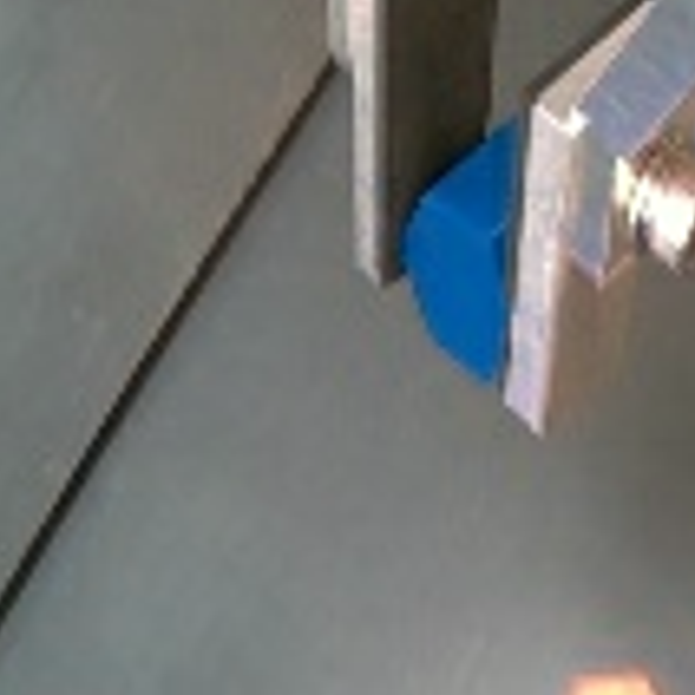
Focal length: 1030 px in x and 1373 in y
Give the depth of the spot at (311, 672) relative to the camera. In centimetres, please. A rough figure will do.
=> 31
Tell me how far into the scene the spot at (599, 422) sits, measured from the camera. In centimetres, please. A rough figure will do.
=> 30
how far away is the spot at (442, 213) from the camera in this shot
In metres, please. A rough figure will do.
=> 0.15
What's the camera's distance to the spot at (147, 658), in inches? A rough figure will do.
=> 13
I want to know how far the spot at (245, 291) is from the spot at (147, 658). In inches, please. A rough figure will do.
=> 4
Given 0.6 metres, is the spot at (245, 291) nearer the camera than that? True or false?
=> true
